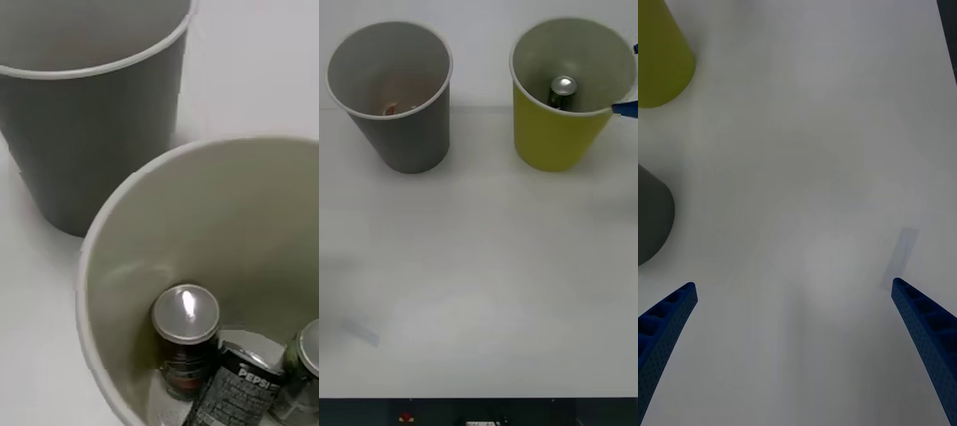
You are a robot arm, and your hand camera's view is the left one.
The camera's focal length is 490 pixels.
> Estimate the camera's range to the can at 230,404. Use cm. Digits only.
32.2
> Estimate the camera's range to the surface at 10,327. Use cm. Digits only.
47.4
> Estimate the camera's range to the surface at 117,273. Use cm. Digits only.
30.1
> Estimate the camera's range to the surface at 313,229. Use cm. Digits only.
33.9
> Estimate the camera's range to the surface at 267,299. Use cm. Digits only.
40.9
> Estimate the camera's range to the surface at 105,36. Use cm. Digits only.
51.8
